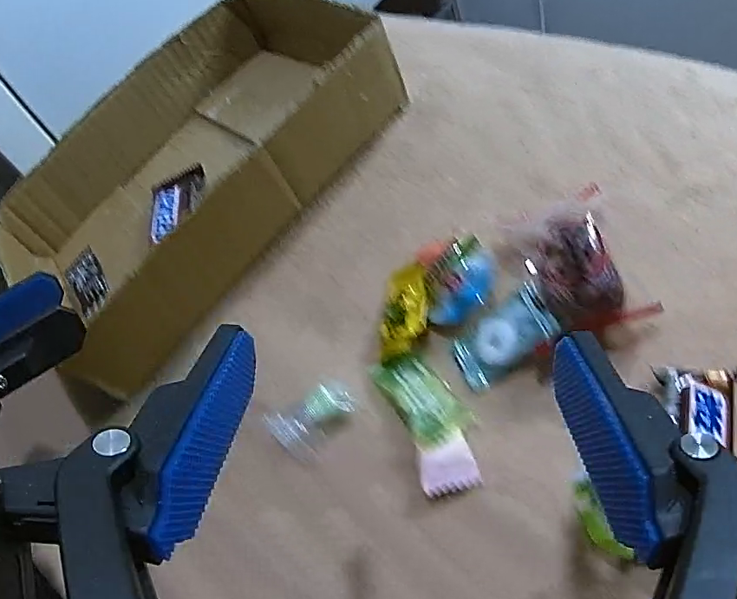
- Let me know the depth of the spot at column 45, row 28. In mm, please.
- 323 mm
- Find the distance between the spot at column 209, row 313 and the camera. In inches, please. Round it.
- 11 in
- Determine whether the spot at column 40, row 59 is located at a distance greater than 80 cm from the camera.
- No
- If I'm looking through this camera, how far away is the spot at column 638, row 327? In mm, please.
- 208 mm
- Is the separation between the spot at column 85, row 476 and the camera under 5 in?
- Yes
